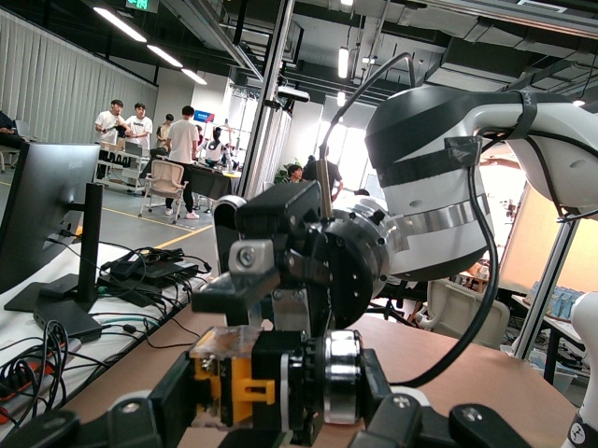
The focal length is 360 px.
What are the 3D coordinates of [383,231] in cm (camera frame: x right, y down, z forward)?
(7.2, 0.3, 32.0)

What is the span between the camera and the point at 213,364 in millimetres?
134

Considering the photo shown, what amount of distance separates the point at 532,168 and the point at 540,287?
125.7 cm

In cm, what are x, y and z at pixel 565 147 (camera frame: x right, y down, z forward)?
(27.5, -8.5, 37.4)

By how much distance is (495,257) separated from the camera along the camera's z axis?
31.0 cm

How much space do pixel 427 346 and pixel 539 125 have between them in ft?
3.617

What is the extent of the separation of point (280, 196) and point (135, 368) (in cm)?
75.6

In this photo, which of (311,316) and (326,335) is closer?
(326,335)

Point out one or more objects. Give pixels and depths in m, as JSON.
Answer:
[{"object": "switch", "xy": [252, 379], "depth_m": 0.133}]

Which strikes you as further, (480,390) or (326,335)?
(480,390)

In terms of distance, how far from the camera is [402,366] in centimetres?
110.5

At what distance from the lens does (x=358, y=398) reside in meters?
0.135

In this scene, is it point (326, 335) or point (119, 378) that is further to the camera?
point (119, 378)

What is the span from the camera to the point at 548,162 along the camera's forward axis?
39.2 cm

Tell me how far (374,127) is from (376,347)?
99.5 cm

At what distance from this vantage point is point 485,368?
1.232 meters

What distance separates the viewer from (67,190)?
976mm

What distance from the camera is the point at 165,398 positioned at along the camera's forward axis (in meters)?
0.119
